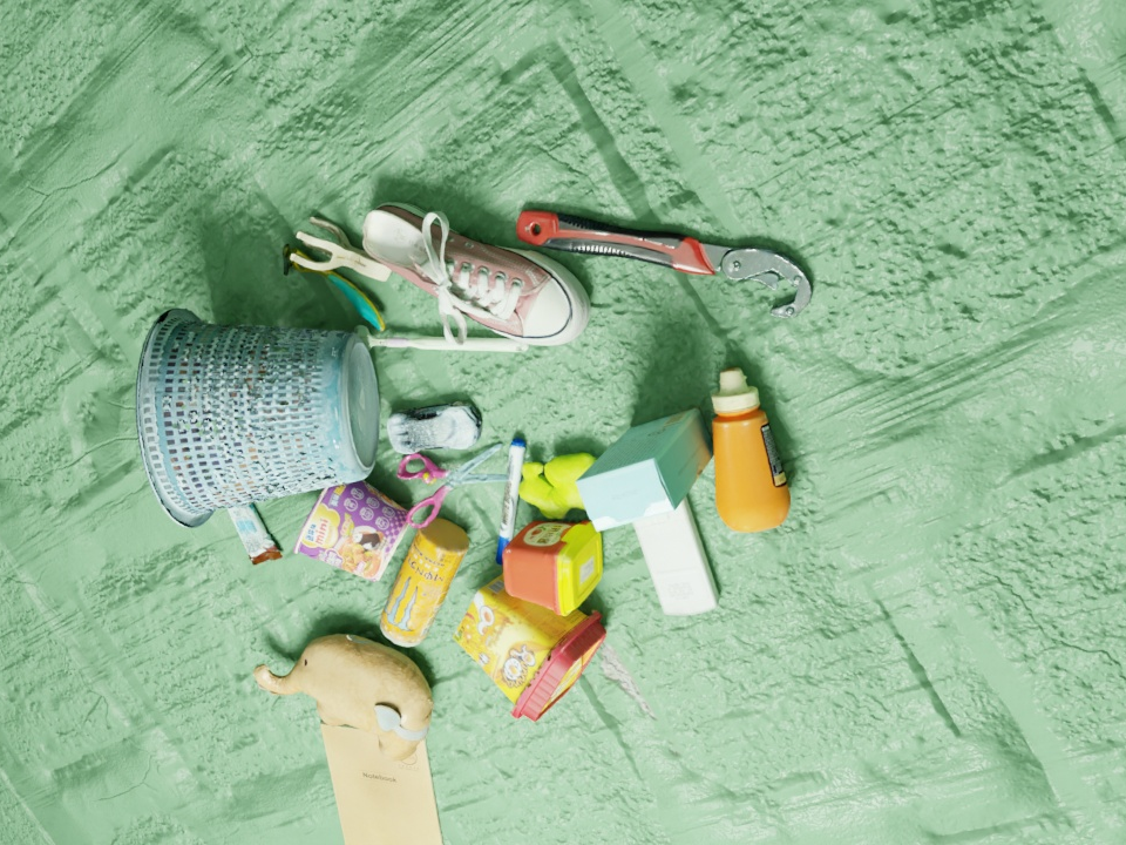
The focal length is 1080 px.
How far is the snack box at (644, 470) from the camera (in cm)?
96.2
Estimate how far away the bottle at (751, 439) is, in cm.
98.3
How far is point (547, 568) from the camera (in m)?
1.05
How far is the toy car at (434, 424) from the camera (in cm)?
112.4
